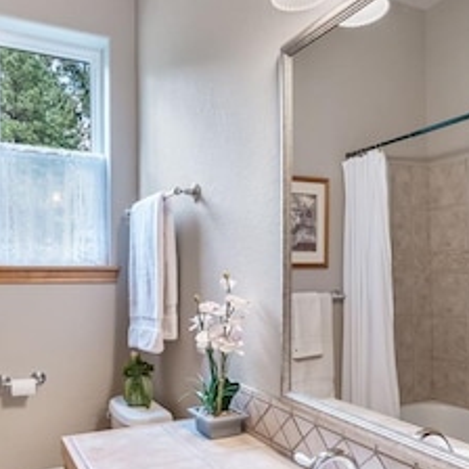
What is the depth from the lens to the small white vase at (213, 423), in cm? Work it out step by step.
Edge pixels: (188, 411), (247, 418)
Actual size across the line of sight ≈ 17.0 cm
Size in pixels = √((247 - 188)² + (418 - 411)²) = 59 px
Focal length ≈ 470 px
Depth = focal length · actual size / size in pixels = 470 · 17.0 / 59 = 135.4 cm
